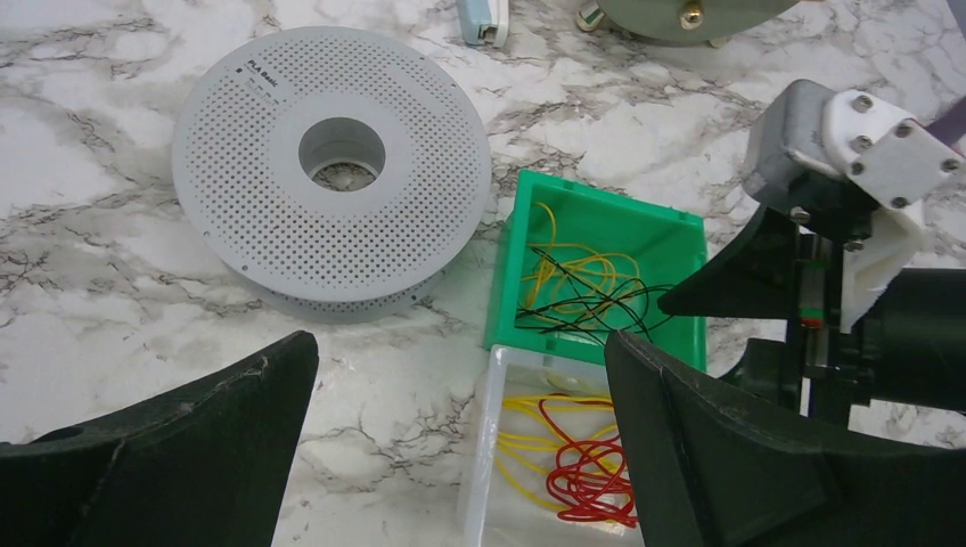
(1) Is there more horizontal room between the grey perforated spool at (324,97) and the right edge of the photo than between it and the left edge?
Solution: Yes.
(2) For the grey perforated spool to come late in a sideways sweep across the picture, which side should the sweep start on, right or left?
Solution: Right.
